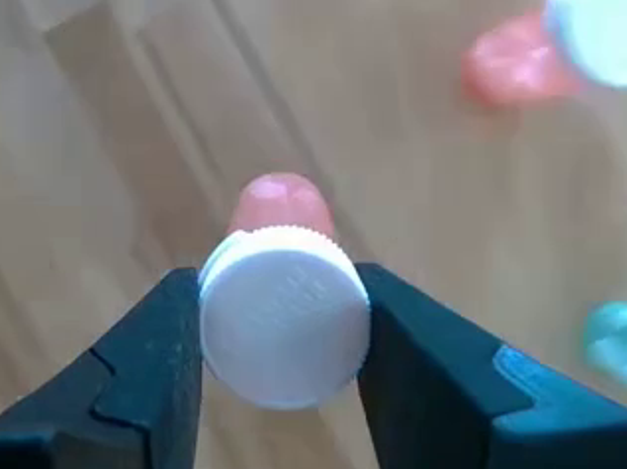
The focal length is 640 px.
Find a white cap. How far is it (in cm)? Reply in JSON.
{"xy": [283, 307], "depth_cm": 9.3}
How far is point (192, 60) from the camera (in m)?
0.34
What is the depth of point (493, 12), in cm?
19.1
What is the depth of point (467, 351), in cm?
7.5
